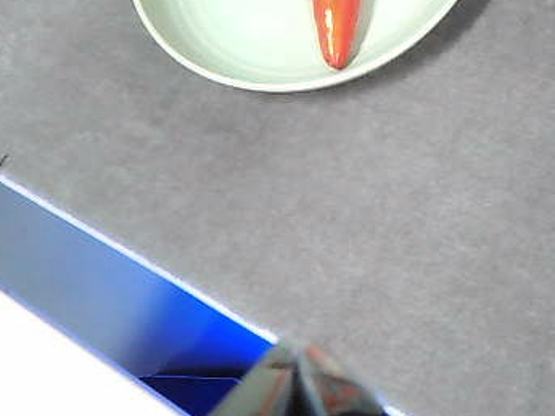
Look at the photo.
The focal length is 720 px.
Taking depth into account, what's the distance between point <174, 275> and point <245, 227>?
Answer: Somewhere around 4.3 cm.
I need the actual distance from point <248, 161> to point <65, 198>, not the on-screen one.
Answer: It's about 10.4 cm.
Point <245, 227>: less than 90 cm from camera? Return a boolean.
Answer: True
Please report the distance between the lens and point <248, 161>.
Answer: Its depth is about 38.1 cm.
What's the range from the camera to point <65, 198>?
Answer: 40.0 cm.
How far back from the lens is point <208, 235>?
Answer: 37.2 cm from the camera.
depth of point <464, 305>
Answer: I'd estimate 32.8 cm.
